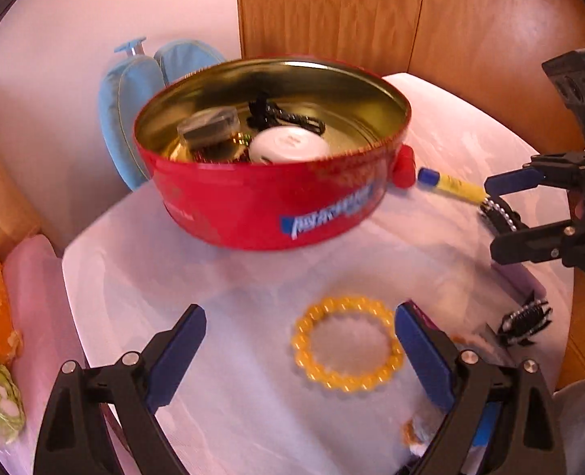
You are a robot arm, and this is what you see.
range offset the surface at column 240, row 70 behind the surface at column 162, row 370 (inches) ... 8
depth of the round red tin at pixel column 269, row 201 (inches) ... 6
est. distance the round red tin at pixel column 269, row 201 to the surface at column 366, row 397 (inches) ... 6
